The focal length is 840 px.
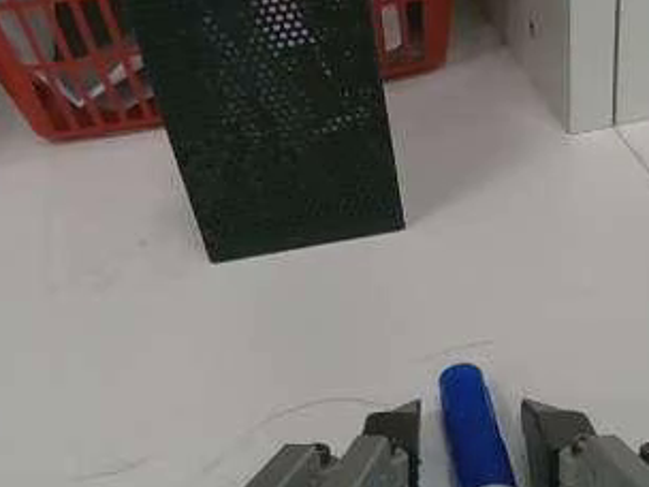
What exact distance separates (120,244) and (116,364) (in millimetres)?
65

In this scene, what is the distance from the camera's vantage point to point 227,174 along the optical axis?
28.3 centimetres

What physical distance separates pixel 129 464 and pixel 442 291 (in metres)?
0.11

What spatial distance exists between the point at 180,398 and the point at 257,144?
0.275 ft

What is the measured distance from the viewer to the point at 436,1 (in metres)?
0.37

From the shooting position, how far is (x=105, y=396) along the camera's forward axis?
26.3cm

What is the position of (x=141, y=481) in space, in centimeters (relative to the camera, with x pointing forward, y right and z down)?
(23.4, -4.9, 6.5)

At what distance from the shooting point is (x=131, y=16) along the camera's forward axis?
9.79 inches

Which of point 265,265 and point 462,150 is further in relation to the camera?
point 462,150

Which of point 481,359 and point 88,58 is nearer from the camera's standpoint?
point 481,359

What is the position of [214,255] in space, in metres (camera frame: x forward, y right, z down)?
(0.303, -0.038, 0.004)

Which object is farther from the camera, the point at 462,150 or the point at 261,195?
the point at 462,150

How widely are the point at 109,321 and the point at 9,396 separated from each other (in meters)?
0.04

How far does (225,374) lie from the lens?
26.1 centimetres

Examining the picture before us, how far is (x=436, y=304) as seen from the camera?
268mm

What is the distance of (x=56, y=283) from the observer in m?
0.31

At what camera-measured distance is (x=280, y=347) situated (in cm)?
26.6

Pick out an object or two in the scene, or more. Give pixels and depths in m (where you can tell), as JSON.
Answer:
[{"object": "black mesh pen holder", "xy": [282, 95]}, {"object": "blue pen", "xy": [472, 426], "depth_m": 0.209}]
